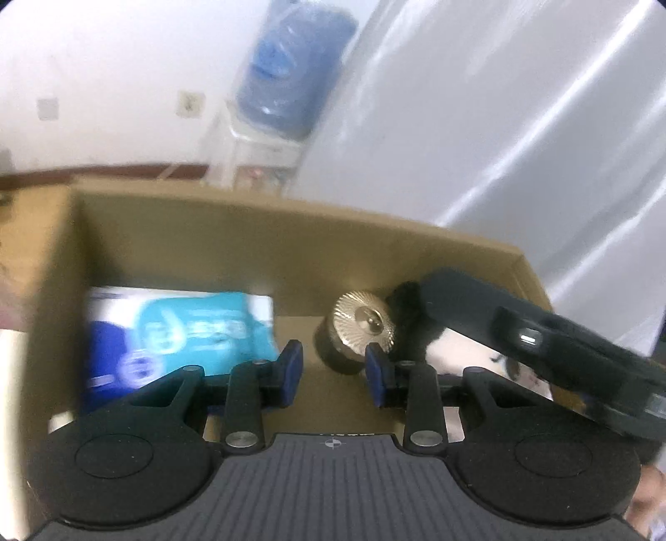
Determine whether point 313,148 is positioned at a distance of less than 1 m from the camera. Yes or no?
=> yes
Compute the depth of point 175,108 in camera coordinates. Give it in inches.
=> 32.4 in
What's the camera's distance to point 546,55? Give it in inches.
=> 10.1 in
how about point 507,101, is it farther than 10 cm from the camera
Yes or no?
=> yes
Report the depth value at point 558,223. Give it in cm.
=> 30.4 cm
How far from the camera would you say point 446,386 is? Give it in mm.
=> 88 mm
